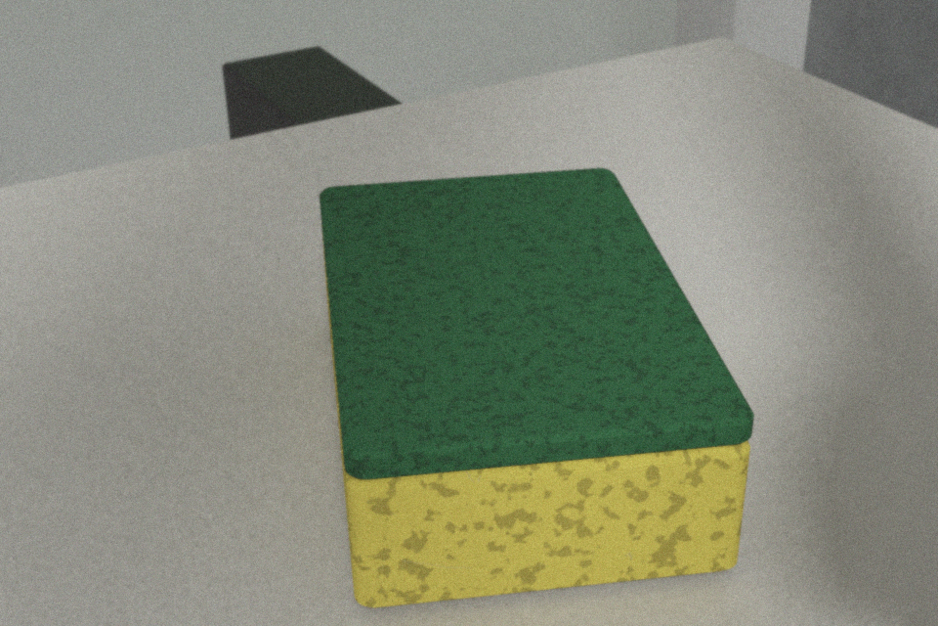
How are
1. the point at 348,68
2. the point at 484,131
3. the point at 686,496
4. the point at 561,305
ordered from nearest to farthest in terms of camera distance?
the point at 686,496
the point at 561,305
the point at 484,131
the point at 348,68

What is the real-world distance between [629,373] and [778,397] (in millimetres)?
72

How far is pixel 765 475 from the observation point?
0.915 ft

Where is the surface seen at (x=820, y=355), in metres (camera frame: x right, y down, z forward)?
(0.086, 0.010, 0.321)

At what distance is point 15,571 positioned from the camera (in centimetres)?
25.6

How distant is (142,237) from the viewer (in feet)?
1.253

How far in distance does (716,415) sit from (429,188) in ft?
0.371

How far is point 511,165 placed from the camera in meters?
0.423

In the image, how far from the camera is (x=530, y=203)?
312mm

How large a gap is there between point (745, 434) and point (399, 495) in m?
0.063

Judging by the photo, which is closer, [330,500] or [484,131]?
[330,500]

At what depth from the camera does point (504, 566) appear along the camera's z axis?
0.242 m

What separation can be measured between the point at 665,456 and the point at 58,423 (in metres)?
0.145

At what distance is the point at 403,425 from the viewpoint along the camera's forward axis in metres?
0.233

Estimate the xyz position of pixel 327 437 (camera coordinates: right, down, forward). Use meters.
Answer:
(-0.032, 0.028, 0.293)

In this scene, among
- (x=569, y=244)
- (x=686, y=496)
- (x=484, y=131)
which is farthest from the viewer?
(x=484, y=131)

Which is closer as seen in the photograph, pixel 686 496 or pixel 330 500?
pixel 686 496

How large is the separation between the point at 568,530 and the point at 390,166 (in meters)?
0.208

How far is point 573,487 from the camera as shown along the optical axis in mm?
235

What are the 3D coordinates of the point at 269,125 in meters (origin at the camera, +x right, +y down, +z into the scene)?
(-0.222, -0.208, 1.451)

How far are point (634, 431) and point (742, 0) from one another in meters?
1.457

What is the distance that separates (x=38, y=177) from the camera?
87.57 inches

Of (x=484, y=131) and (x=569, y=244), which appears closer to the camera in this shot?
(x=569, y=244)
